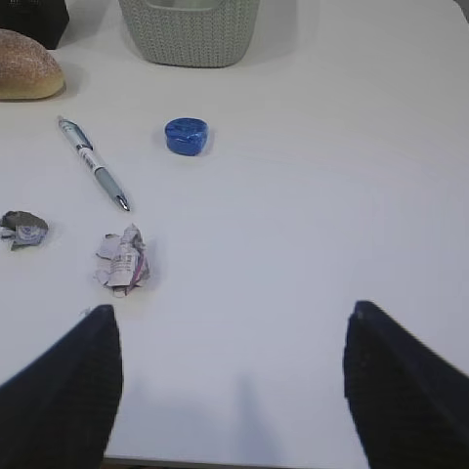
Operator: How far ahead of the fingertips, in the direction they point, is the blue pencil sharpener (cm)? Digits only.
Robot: 35.7
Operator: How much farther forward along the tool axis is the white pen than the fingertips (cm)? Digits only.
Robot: 36.8
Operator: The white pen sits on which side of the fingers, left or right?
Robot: left
